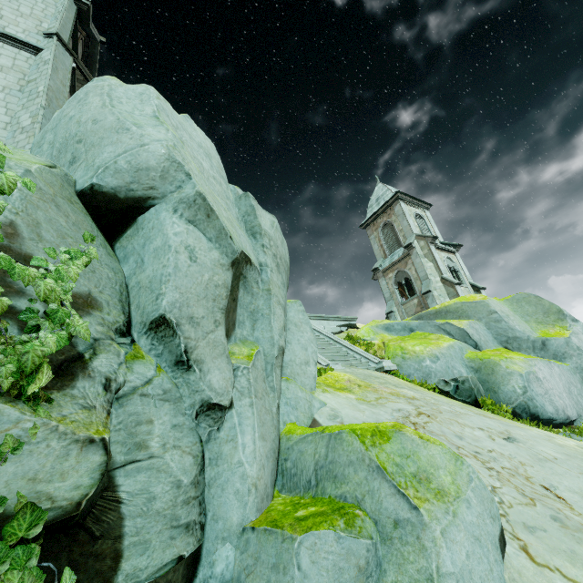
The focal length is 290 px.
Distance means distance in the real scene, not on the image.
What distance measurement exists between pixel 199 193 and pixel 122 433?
2.94m

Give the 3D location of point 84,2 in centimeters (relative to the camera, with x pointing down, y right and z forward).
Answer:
(-1396, -1000, 1407)

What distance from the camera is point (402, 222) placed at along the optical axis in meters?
28.8

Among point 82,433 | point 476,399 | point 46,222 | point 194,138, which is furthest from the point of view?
point 476,399

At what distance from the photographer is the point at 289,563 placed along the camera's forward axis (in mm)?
2791

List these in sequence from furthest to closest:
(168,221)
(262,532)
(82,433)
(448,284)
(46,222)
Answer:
1. (448,284)
2. (168,221)
3. (262,532)
4. (46,222)
5. (82,433)

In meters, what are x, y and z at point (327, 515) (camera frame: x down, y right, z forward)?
(2.37, 0.38, 3.09)

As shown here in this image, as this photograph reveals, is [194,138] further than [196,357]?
Yes

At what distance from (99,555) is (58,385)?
60.4 inches

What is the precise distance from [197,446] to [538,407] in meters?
13.0

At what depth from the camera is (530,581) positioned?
116 inches

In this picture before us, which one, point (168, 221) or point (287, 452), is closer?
point (168, 221)

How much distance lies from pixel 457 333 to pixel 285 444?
13.4m

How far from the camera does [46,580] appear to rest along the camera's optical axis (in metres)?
2.24

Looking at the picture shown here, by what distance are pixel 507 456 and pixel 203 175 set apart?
23.6ft

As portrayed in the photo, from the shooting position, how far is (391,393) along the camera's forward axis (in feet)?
23.9

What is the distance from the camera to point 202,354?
3.55 m

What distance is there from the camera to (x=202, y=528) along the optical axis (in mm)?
3238

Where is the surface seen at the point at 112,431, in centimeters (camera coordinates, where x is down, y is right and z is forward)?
(127, -162, 264)

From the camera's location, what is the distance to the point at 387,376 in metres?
10.3

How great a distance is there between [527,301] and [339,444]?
17.5 m

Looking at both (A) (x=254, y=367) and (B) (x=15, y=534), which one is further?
(A) (x=254, y=367)

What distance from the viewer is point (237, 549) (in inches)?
127
